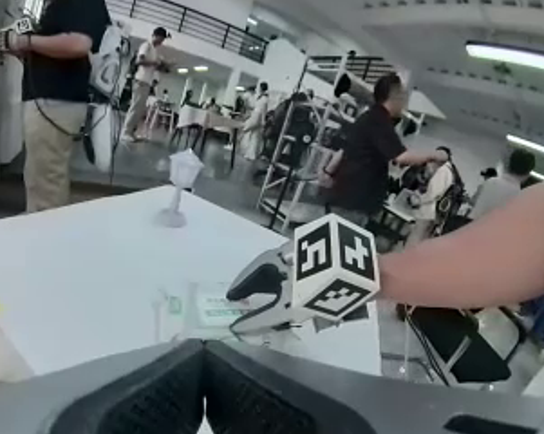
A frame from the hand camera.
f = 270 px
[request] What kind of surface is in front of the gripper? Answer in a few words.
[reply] A white tabletop.
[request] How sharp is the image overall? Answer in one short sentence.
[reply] The image is somewhat soft and blurry, especially in the background.
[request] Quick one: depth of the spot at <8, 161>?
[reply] 150.9 cm
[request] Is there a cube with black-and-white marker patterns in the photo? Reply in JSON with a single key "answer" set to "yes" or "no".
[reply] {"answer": "yes"}
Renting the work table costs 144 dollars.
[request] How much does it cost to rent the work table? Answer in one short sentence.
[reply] Renting the work table costs 144 dollars.
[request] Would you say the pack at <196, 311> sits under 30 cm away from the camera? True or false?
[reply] false
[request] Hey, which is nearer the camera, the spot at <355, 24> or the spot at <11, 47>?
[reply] the spot at <11, 47>
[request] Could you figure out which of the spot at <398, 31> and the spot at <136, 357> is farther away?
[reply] the spot at <398, 31>
